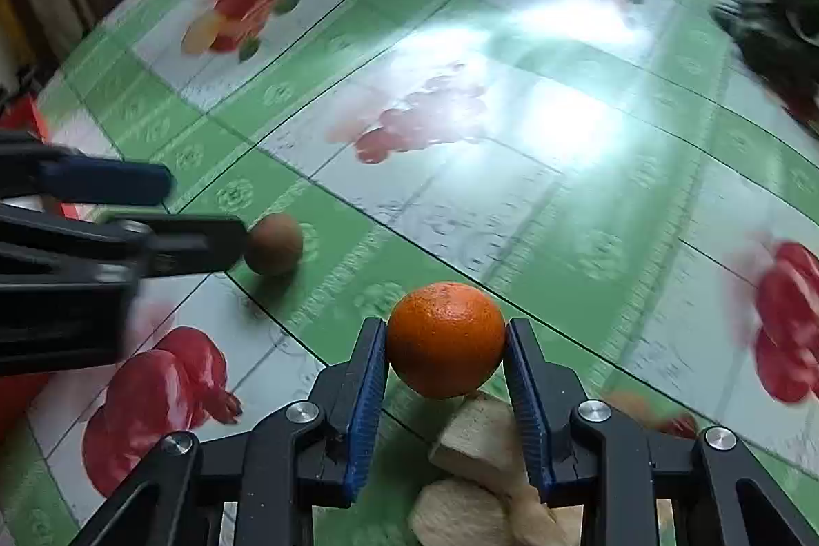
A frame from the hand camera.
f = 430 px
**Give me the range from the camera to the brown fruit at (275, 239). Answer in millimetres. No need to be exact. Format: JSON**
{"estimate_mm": 154}

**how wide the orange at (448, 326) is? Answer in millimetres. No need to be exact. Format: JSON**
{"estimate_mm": 32}

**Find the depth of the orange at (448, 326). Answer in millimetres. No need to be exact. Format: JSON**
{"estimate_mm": 108}

